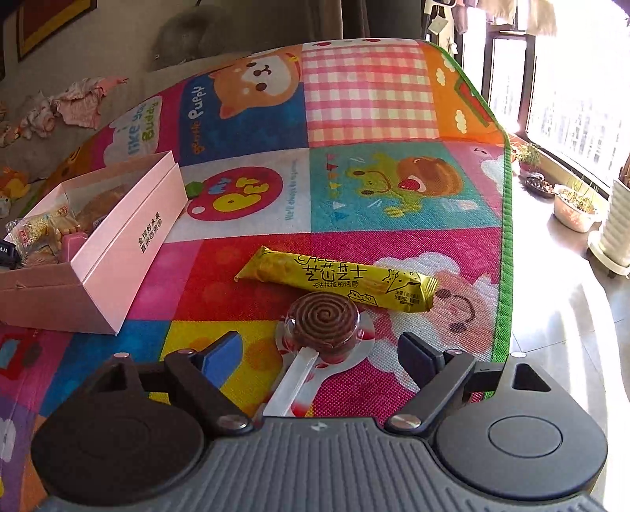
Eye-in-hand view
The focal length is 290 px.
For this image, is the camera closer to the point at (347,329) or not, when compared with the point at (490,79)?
Yes.
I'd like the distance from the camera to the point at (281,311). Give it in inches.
7.6 inches.
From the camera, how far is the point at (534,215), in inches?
50.8 inches.
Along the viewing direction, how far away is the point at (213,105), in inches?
15.0 inches.
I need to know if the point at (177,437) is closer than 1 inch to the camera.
No.
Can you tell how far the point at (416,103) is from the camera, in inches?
15.0 inches.
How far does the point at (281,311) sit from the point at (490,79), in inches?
132.3 inches.
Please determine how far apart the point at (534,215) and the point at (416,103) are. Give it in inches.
54.7 inches.
